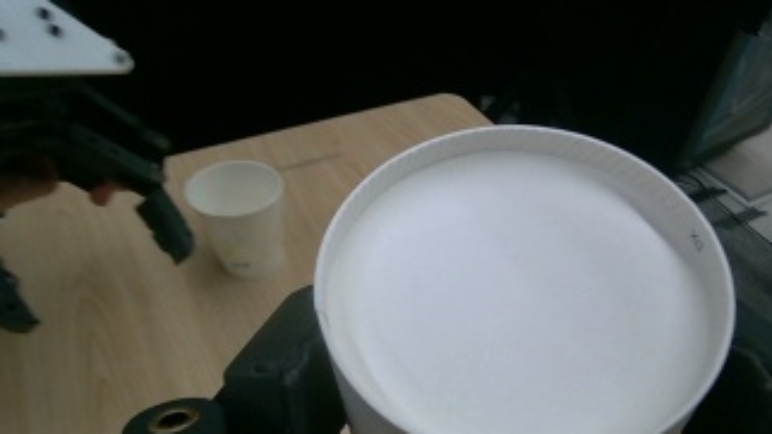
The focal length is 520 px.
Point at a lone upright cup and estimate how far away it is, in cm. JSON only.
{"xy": [238, 217], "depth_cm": 39.5}
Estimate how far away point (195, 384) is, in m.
0.38
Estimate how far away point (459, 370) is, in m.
0.07
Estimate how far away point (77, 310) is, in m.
0.42
